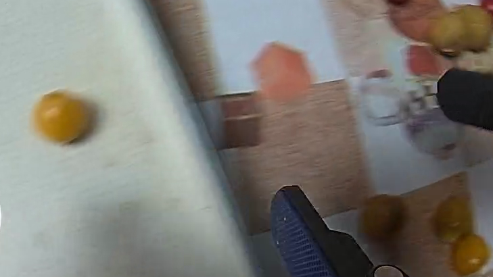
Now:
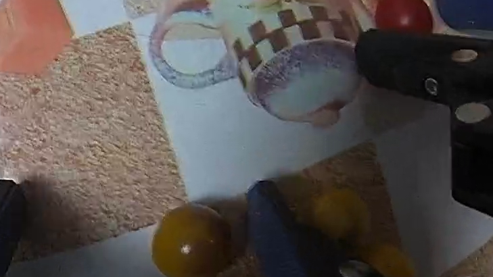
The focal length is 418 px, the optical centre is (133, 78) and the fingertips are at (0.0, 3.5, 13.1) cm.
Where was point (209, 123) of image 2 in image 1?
[386, 149]
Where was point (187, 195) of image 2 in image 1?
[373, 192]
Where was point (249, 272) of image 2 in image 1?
[404, 242]
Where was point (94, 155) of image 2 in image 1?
[324, 161]
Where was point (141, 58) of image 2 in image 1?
[352, 102]
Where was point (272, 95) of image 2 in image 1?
[418, 136]
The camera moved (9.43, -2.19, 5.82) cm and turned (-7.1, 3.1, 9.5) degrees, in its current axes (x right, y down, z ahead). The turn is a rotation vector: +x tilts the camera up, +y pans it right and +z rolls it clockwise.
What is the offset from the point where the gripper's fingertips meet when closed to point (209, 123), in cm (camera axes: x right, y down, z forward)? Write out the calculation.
Match in image 1: (386, 149)
Lens distortion: too large to triangulate
Estimated depth ≈ 12.8 cm
Right of the camera = (x - centre x) * depth / focal length = (209 - 133) * 12.8 / 418 = 2.3 cm
Down from the camera = (y - centre y) * depth / focal length = (123 - 78) * 12.8 / 418 = 1.4 cm
From the fingertips = (right, down, depth) - fingertips = (2.3, 1.4, 12.8) - (0.0, 3.5, 13.1) = (2.3, -2.1, -0.3) cm
Between the fingers? no
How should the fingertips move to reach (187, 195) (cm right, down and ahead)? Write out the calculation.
Match in image 1: (373, 192)
Lens distortion: too large to triangulate
Estimated depth ≈ 12.3 cm
Right of the camera ≈ 1.6 cm
Down from the camera ≈ 3.6 cm
From the fingertips = (right, down, depth) - fingertips = (1.6, 3.6, 12.3) - (0.0, 3.5, 13.1) = (1.6, 0.1, -0.8) cm
Between the fingers? yes
